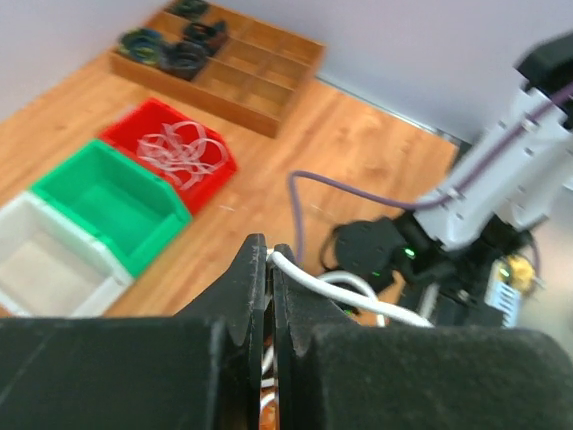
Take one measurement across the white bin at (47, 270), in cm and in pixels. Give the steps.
True size ≈ 12.1 cm
Edge pixels: (5, 307), (73, 223)
Size in the image = √((73 - 5)² + (307 - 223)²) = 108 px
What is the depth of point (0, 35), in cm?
65.3
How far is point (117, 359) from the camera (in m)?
0.033
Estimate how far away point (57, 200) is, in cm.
61.2
